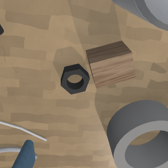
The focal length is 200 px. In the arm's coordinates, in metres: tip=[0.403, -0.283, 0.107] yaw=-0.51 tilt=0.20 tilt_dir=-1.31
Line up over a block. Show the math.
Block: pixel (111, 64)
Going straight down, the gripper lands at: (93, 46)
Offset right in the picture ~ 0.013 m
Offset up in the picture ~ -0.005 m
Picture right, in the arm's axes = (cos(yaw), sin(yaw)) = (cos(-0.51), sin(-0.51)) = (0.873, -0.488)
Picture up, in the arm's axes = (-sin(yaw), cos(yaw)) = (0.488, 0.873)
Move = offset right * picture right + offset up * picture up = 0.013 * (0.873, -0.488) + (-0.005) * (0.488, 0.873) = (0.009, -0.011) m
New position = tip + move = (0.403, -0.283) + (0.009, -0.011) = (0.412, -0.294) m
Length of the move = sqrt(0.009**2 + (-0.011)**2) = 0.014 m
Lined up before moving (within 0.02 m)? 0.014 < 0.02, so yes
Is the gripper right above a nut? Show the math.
Nut: pixel (74, 86)
Going straight down, the gripper lands at: (93, 46)
Offset right in the picture ~ -0.026 m
Offset up in the picture ~ -0.049 m
Picture right, in the arm's axes = (cos(yaw), sin(yaw)) = (cos(-0.51), sin(-0.51)) = (0.873, -0.488)
Picture up, in the arm's axes = (-sin(yaw), cos(yaw)) = (0.488, 0.873)
Move = offset right * picture right + offset up * picture up = -0.026 * (0.873, -0.488) + (-0.049) * (0.488, 0.873) = (-0.047, -0.030) m
New position = tip + move = (0.403, -0.283) + (-0.047, -0.030) = (0.356, -0.313) m
Length of the move = sqrt((-0.047)**2 + (-0.030)**2) = 0.056 m
Lined up (within 0.02 m)? 0.056 >= 0.02, so no
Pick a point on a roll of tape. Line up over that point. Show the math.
Roll of tape: pixel (140, 123)
Going straight down, the gripper lands at: (93, 46)
Offset right in the picture ~ 0.054 m
Offset up in the picture ~ -0.089 m
Picture right, in the arm's axes = (cos(yaw), sin(yaw)) = (cos(-0.51), sin(-0.51)) = (0.873, -0.488)
Picture up, in the arm's axes = (-sin(yaw), cos(yaw)) = (0.488, 0.873)
Move = offset right * picture right + offset up * picture up = 0.054 * (0.873, -0.488) + (-0.089) * (0.488, 0.873) = (0.004, -0.104) m
New position = tip + move = (0.403, -0.283) + (0.004, -0.104) = (0.407, -0.387) m
Length of the move = sqrt(0.004**2 + (-0.104)**2) = 0.104 m
Lined up before moving (within 0.02 m)? 0.104 >= 0.02, so no
